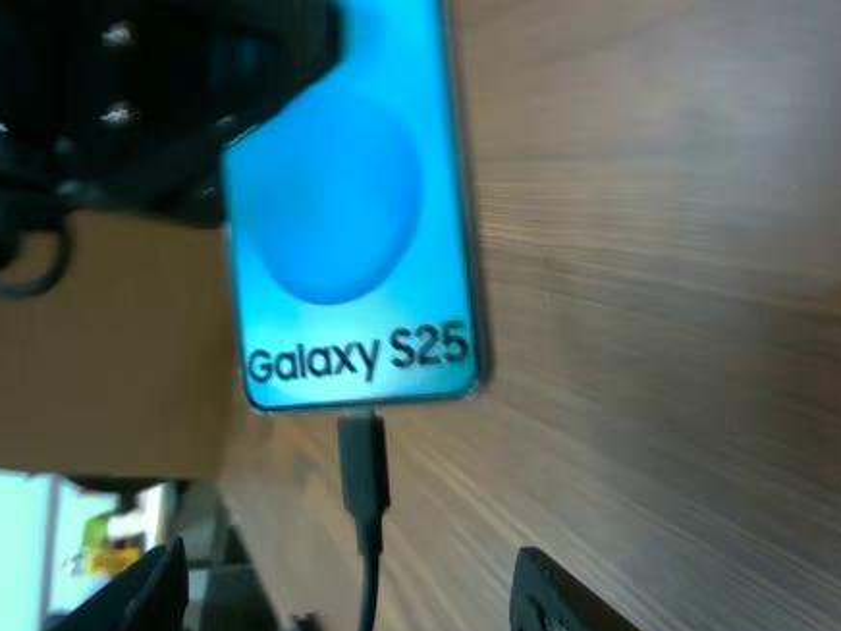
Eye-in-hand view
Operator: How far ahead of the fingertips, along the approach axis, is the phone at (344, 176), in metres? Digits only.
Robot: 0.079
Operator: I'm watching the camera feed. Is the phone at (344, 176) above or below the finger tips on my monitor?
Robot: above
